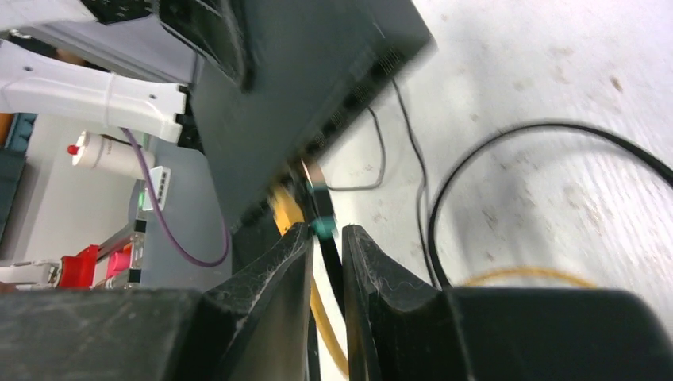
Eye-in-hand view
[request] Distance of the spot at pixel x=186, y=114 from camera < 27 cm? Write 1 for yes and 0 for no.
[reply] 0
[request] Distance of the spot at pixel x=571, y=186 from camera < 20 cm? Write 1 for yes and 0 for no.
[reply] 0
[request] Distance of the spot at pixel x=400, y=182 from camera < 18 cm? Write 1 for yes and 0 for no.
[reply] 0
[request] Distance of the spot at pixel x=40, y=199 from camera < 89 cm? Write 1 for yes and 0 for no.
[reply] 0
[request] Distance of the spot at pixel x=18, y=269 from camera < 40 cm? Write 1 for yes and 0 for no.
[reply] 0
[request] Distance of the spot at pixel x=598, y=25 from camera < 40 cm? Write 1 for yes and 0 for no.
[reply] 1
